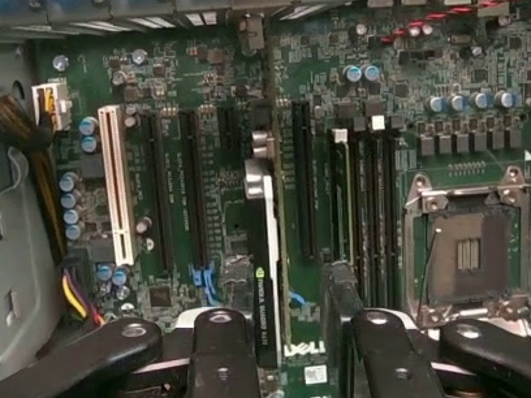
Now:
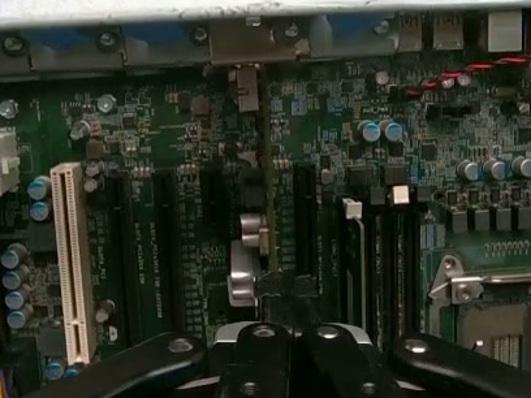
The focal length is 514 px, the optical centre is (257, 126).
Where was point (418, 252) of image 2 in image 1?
[394, 173]
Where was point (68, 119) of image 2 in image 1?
[108, 70]
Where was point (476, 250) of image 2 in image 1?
[442, 170]
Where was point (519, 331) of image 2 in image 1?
[478, 235]
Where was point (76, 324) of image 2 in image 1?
[121, 233]
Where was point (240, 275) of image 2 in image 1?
[252, 178]
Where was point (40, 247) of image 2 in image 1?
[90, 175]
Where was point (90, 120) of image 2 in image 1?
[126, 70]
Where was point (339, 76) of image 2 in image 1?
[326, 29]
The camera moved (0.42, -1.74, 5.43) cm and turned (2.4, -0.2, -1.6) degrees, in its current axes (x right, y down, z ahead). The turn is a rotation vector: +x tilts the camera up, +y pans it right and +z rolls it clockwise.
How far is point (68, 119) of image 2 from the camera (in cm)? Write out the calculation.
Match in image 1: (108, 70)
Lens distortion: small
Without the rotation = (108, 70) rotated by (-2.4, 0.2, 1.6) degrees = (112, 88)
Disparity in x = 112 - 68 = 44 px
Pixels from centre = 112 - 257 = -145 px
Depth = (focal length * move right - pixels from centre * move ahead) / disparity = (514 * 0.42 - (-145) * 5.43) / 44 = (215.88 - (-787.35)) / 44 = 1003.23 / 44 = 22.8 cm
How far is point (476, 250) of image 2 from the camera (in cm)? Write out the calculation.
Match in image 1: (442, 170)
Lens distortion: small
Without the rotation = (442, 170) rotated by (-2.4, 0.2, 1.6) degrees = (443, 197)
Disparity in y = 197 - 250 = -53 px
Pixels from centre = 197 - 126 = 71 px
Depth = (focal length * move down - pixels from centre * move ahead) / disparity = (514 * (-1.74) - 71 * 5.43) / (-53) = (-894.36 - 385.53) / (-53) = -1279.89 / (-53) = 24.1 cm
